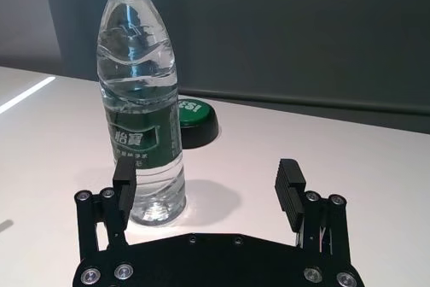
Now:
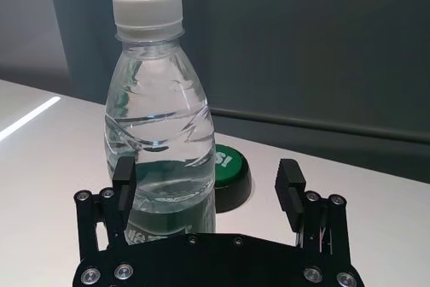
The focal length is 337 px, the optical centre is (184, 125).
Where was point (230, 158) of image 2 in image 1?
[200, 106]
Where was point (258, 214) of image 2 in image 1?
[221, 150]
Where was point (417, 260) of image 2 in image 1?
[339, 172]
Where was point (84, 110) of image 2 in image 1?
[76, 86]
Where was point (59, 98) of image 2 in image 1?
[52, 78]
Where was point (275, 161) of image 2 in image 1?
[237, 115]
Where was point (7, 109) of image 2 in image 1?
[7, 88]
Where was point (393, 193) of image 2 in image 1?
[329, 132]
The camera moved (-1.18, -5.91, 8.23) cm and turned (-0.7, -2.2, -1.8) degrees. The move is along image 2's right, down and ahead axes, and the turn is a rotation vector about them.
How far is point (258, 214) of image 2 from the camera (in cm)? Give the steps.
In image 1: (221, 150)
Lens distortion: small
Without the rotation = (221, 150) rotated by (0.7, 2.2, 1.8) degrees = (233, 147)
Parallax in y = 147 - 214 = -67 px
Pixels from centre = 147 - 125 = 22 px
Depth = (focal length * move down - pixels from centre * move ahead) / parallax = (337 * (-5.91) - 22 * 8.23) / (-67) = (-1991.67 - 181.06) / (-67) = -2172.73 / (-67) = 32.4 cm
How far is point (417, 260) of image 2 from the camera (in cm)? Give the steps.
In image 1: (339, 172)
Lens distortion: small
Without the rotation = (339, 172) rotated by (0.7, 2.2, 1.8) degrees = (353, 174)
Parallax in y = 174 - 260 = -86 px
Pixels from centre = 174 - 125 = 49 px
Depth = (focal length * move down - pixels from centre * move ahead) / parallax = (337 * (-5.91) - 49 * 8.23) / (-86) = (-1991.67 - 403.27) / (-86) = -2394.94 / (-86) = 27.8 cm
